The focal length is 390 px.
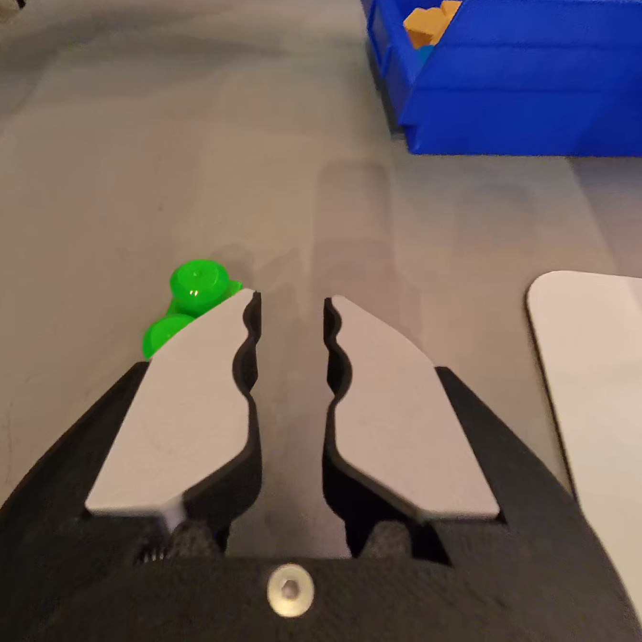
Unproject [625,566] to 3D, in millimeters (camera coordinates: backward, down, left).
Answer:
(-166, 98, -121)

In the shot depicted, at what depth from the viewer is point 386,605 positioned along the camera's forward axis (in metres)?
0.050

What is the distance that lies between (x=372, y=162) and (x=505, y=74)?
0.092 meters

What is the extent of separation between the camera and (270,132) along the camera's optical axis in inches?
11.58

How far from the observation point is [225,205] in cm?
25.0

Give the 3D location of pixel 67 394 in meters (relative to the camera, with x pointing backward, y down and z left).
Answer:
(-0.175, 0.035, 0.122)

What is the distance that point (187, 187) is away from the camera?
254mm

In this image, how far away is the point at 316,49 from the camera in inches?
14.35

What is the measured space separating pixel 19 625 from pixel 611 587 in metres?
0.081

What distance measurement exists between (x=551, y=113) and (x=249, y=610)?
13.04 inches

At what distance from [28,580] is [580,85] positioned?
1.123 ft

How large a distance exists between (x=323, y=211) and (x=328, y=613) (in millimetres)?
235

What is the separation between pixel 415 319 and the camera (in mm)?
221

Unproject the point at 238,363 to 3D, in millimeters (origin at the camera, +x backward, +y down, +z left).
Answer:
(-95, 11, 21)

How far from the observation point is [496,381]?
20.6 cm

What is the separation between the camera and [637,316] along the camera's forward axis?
234 millimetres

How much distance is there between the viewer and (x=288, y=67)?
13.59 inches
